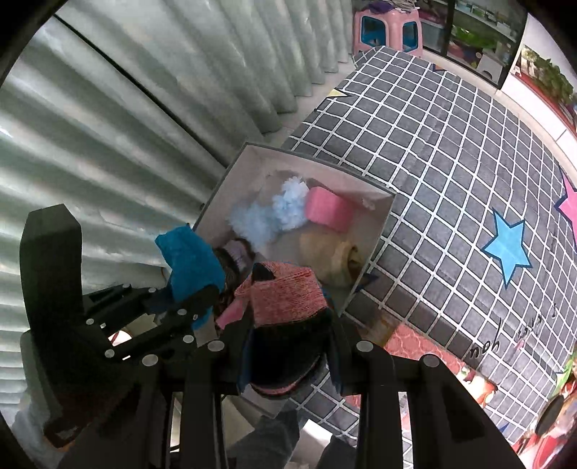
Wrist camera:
- I'd like to know which is nearer the camera: the spot at column 180, row 109 or the spot at column 408, row 220.
- The spot at column 408, row 220, it seems.
- Which one is closer to the lens, the spot at column 200, row 353 or the box at pixel column 238, row 180, in this image?
- The spot at column 200, row 353 is nearer the lens.
- How far away does the spot at column 236, row 156 sit from the point where this was shot?
- 270 mm from the camera.
- Compute the depth of the spot at column 381, row 84 in camera coordinates.
- About 340 mm.
